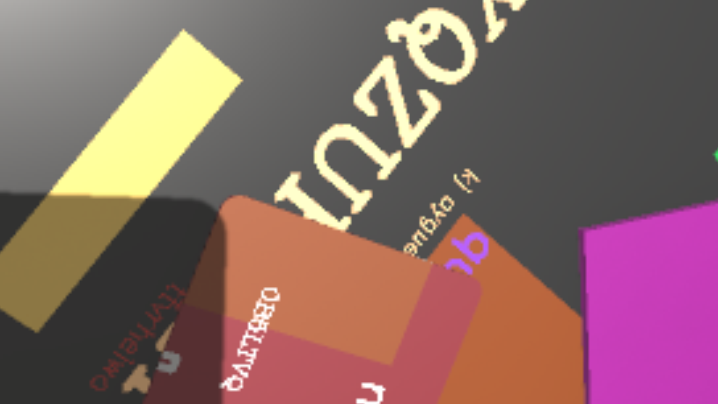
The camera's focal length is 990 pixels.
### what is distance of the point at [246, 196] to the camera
16.7 cm.

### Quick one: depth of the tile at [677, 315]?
20.5 cm.

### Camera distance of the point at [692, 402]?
21.2 cm.

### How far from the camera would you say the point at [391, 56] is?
17.2 cm.

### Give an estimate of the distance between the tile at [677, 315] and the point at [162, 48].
11.8 cm.

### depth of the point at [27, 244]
15.6 cm.

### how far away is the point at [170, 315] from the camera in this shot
16.7 cm.

